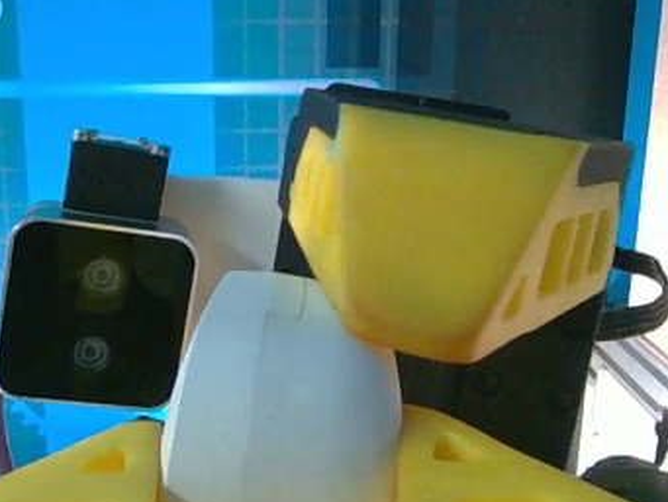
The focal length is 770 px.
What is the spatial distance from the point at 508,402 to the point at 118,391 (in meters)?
0.084

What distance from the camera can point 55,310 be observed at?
165mm

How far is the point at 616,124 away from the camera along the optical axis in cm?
79.8

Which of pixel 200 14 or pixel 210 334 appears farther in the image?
pixel 200 14

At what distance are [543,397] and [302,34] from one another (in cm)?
62.5

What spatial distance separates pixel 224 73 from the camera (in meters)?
0.740

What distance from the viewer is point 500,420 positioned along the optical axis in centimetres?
16.6

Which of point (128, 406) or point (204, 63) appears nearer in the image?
point (128, 406)

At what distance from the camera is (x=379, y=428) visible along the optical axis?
0.084 metres

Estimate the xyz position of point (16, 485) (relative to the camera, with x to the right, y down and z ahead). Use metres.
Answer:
(-0.031, 0.023, 0.074)

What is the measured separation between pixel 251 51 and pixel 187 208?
58.7 centimetres

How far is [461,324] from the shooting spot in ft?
0.282

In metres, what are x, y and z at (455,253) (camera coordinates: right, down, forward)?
(0.013, 0.000, 0.085)

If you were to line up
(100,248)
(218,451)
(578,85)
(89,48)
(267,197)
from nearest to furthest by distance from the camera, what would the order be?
1. (218,451)
2. (100,248)
3. (267,197)
4. (89,48)
5. (578,85)

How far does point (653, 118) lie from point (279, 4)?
1.191 ft

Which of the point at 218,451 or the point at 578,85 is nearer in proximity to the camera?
the point at 218,451

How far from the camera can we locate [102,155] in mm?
172

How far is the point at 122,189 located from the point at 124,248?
16mm

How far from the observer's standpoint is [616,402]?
0.813m

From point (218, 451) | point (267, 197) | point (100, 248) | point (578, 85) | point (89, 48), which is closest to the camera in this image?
point (218, 451)

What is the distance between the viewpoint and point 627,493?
528 millimetres

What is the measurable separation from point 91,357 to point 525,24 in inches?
26.85

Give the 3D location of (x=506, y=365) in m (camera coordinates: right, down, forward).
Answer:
(0.035, 0.023, 0.163)
